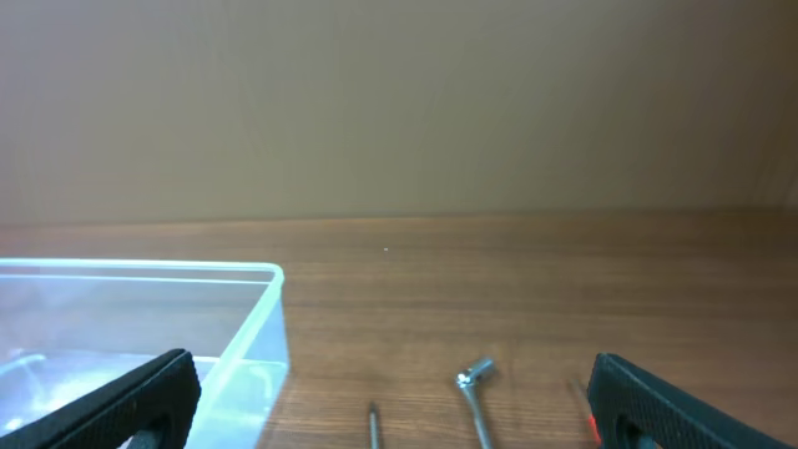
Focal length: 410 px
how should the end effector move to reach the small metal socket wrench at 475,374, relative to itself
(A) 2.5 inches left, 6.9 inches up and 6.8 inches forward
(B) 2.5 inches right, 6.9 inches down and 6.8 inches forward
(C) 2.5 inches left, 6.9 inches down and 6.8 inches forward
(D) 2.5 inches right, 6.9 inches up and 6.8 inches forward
B
